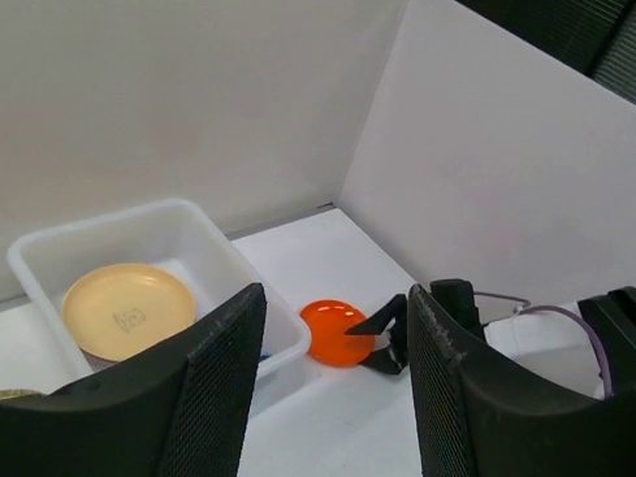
> Could you work out the distance between point (502, 7) and point (221, 135) (metres)? Tell me briefly.
Approximately 2.16 metres.
> what is distance of point (380, 122) to the camera
In metres, please. Tell me briefly.
I'd say 1.13 metres.
> the depth at point (502, 7) (metres)? Tell me briefly.
I'd say 2.49 metres.
> please estimate depth for point (401, 434)
In metres, please. Tell me briefly.
The depth is 0.84 metres.
> Can you tell me which is farther away, point (375, 134) or point (226, 307)? Tell me briefly.
My answer is point (375, 134).
